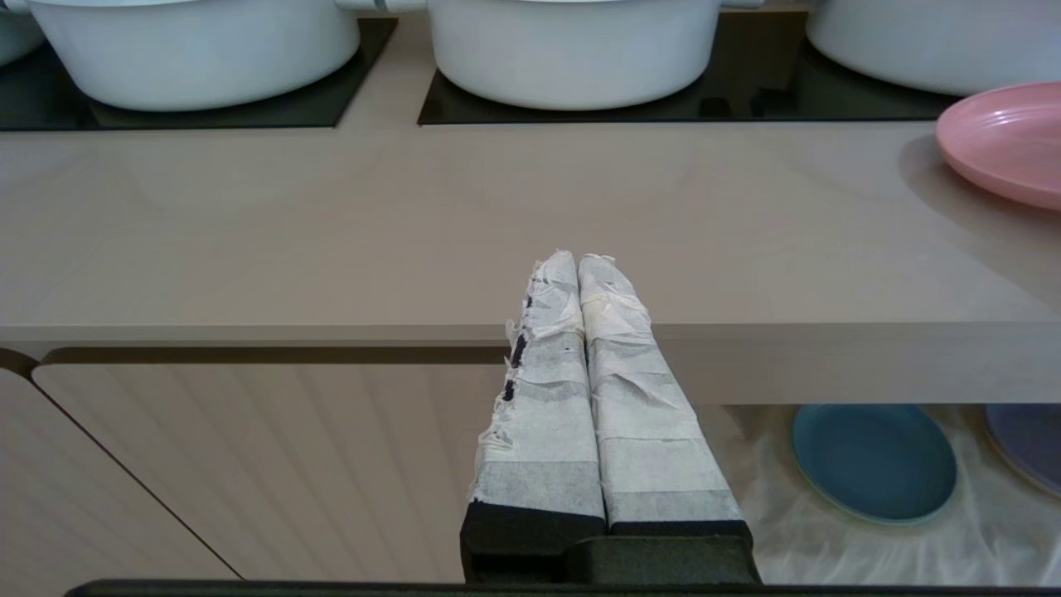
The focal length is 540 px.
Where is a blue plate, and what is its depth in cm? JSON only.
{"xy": [874, 461], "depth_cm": 70.7}
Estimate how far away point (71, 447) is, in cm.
40.7
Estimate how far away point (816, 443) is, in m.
0.725
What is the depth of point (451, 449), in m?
0.412
